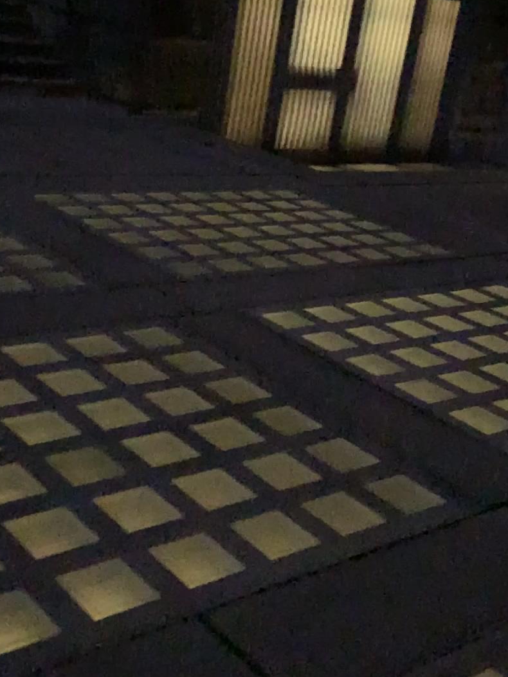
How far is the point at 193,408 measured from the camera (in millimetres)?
3516

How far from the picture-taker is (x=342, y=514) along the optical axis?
2.97 m

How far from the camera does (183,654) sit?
89.3 inches

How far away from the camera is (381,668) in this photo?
7.65 feet

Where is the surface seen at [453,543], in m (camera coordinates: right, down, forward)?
(0.56, 0.57, 2.91)

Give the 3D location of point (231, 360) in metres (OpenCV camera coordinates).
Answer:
(-0.09, 0.08, 3.99)

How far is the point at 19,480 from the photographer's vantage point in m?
2.86

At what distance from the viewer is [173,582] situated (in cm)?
252

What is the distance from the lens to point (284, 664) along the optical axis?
2.29 metres

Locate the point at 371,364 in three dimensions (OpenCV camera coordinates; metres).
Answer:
(0.48, 0.11, 4.19)

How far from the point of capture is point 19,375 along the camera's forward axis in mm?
3522

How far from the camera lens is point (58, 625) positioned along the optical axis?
90.2 inches
